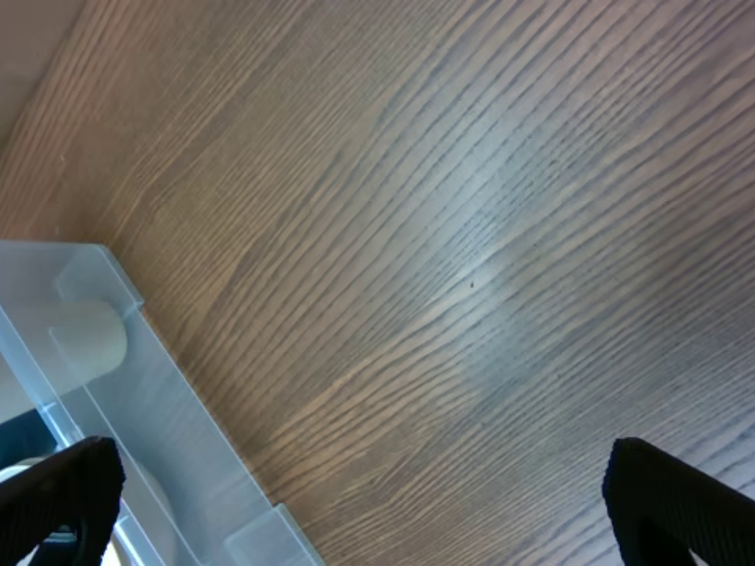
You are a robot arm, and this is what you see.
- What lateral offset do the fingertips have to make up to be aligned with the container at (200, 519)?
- 13.7 centimetres to the left
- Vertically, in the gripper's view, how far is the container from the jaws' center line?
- 30.2 centimetres down
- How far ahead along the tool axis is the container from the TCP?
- approx. 24.4 centimetres
